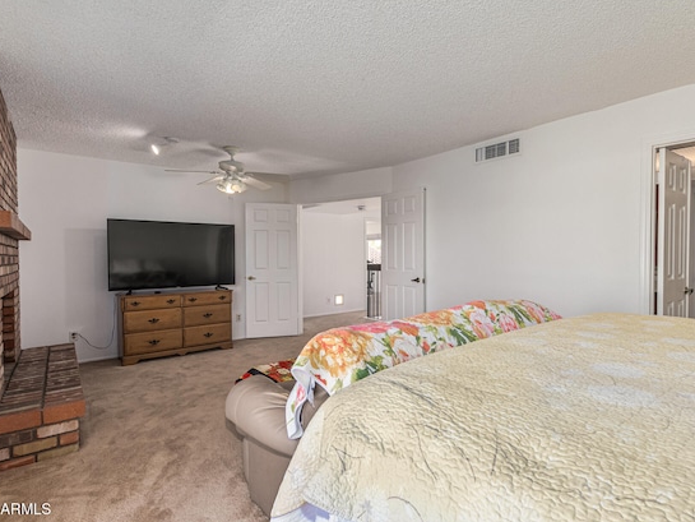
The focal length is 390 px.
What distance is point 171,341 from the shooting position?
4.59 m

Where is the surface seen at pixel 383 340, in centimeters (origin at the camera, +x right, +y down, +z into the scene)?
(13, 29, 142)

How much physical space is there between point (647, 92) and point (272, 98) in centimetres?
262

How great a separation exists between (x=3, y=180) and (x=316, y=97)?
2.20 metres

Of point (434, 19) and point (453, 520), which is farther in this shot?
point (434, 19)

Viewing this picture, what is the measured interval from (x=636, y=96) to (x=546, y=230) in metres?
1.16

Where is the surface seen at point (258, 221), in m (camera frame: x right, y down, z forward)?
(-1.25, -0.56, 5.60)

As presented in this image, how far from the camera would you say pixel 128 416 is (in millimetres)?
2892

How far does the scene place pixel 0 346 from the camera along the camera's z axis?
2533 millimetres

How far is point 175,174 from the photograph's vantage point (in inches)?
201

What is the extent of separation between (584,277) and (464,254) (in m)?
1.20

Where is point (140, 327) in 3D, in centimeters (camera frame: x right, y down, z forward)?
(-226, 73, 441)

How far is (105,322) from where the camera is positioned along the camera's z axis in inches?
185

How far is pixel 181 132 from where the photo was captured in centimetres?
353

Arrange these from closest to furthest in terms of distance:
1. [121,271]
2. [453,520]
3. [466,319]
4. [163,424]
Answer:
[453,520] → [466,319] → [163,424] → [121,271]

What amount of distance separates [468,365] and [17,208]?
4364 millimetres

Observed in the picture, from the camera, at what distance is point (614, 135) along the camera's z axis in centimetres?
285

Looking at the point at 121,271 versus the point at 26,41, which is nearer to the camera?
the point at 26,41

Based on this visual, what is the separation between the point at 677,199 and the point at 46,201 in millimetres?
5947

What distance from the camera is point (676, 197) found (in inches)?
112

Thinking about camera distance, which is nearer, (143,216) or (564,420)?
(564,420)

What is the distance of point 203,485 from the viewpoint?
6.50 ft

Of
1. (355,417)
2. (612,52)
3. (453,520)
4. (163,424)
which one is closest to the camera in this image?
(453,520)
